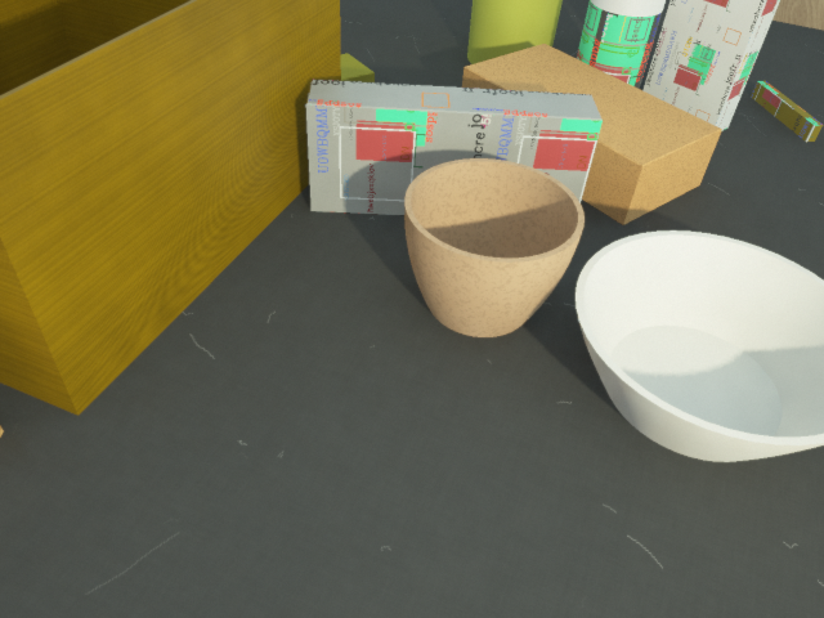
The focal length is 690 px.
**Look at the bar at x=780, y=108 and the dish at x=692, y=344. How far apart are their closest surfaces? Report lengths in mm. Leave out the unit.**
251

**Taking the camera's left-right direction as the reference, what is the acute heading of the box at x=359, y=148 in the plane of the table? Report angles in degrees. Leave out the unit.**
0

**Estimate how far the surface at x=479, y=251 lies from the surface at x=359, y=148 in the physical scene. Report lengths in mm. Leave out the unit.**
95

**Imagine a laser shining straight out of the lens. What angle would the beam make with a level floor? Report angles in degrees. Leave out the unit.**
43

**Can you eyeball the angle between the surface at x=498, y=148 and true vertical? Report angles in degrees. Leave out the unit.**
0

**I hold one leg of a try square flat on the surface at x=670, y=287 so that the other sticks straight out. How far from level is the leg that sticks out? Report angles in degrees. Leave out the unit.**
29

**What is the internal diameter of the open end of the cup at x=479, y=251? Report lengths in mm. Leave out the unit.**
84

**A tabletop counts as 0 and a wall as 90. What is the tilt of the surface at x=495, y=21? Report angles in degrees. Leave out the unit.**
89

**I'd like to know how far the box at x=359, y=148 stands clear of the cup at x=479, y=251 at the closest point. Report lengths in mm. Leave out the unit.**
34

